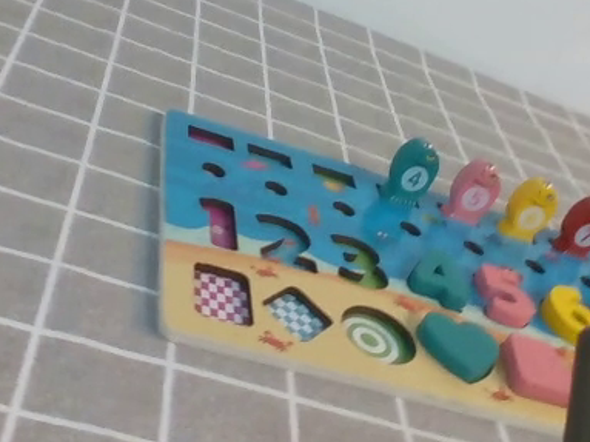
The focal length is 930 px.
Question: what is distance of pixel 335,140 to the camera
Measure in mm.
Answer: 556 mm

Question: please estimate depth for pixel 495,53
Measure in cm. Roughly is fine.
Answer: 79 cm

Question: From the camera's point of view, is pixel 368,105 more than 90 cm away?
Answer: No

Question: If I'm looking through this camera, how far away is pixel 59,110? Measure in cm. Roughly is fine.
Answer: 46 cm

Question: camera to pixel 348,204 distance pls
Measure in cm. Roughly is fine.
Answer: 49 cm

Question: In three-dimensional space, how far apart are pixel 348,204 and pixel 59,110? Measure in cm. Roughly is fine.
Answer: 15 cm

